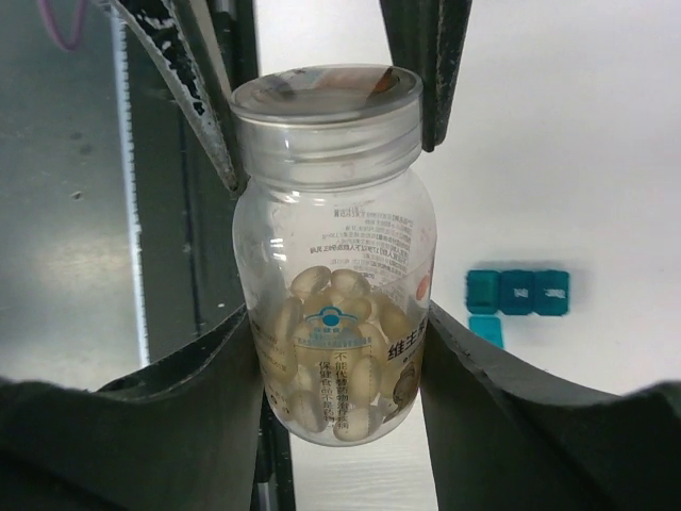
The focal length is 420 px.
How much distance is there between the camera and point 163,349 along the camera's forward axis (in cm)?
43.7

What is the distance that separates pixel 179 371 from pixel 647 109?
443 millimetres

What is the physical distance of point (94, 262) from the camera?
0.45 metres

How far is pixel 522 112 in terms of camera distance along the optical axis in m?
0.38

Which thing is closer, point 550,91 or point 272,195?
point 272,195

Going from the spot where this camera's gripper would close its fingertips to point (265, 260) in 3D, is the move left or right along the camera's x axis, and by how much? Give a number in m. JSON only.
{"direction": "left", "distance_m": 0.017}

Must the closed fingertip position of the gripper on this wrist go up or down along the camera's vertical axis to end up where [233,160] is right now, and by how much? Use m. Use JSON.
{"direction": "up", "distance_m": 0.039}

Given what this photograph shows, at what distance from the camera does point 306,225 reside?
0.292 feet

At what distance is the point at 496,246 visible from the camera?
38.8 cm

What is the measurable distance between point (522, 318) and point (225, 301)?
0.29 metres

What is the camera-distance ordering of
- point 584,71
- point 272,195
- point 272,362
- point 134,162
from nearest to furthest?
point 272,195, point 272,362, point 584,71, point 134,162

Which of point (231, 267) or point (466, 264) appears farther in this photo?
point (231, 267)

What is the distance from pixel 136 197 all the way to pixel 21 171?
147mm

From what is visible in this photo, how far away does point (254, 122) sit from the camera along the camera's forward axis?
0.08m

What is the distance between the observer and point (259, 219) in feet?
0.31

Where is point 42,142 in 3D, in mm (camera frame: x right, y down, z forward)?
(-338, -129, 458)

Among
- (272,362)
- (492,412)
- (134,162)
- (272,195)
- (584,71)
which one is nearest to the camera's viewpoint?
(492,412)

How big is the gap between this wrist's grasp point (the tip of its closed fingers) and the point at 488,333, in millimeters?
250

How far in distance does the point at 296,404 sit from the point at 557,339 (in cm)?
33.8

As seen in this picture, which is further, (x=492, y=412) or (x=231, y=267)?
(x=231, y=267)

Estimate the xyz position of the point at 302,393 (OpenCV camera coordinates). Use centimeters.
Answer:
(-1.1, 3.6, 11.2)

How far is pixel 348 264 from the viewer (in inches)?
3.63

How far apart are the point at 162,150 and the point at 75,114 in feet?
0.38

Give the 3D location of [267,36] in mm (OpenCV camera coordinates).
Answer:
(-79, -225, 421)

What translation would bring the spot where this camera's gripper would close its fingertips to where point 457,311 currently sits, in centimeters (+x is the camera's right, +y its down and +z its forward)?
(10.7, 3.4, 24.4)

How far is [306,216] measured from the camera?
8.8 cm
